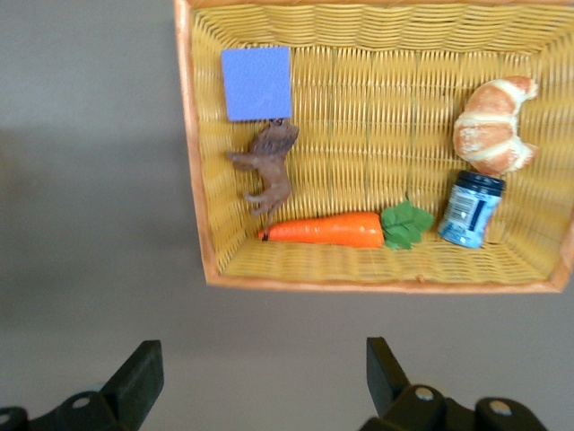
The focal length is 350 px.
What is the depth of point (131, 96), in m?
0.38
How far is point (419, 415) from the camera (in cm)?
9.4
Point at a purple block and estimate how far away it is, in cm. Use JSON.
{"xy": [256, 83], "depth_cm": 30.9}
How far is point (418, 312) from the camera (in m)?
0.45
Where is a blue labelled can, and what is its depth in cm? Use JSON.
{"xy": [470, 209], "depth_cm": 36.4}
